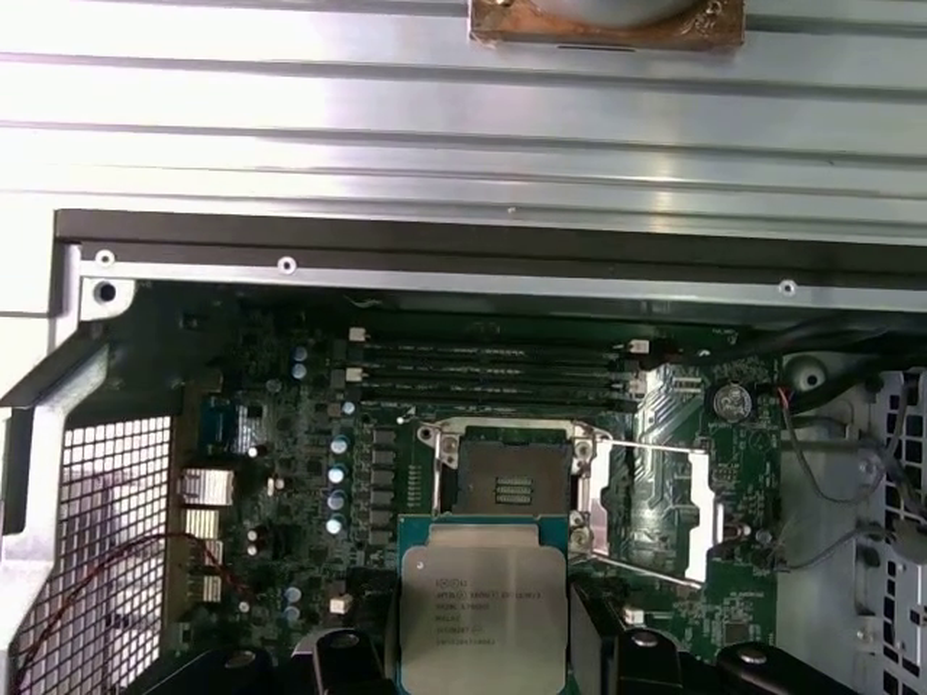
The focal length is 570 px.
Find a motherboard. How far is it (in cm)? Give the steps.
Position in the image: (407, 477)
Endpoints: (181, 485), (776, 524)
Apparent size = √((776 - 181)² + (524 - 485)²) = 596 px
True size ≈ 30.5 cm
Distance from the camera = focal length × true size / apparent size = 570 × 30.5 / 596 = 29.2 cm
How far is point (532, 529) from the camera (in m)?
0.15
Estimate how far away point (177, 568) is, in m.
0.27
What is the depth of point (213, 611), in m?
0.29
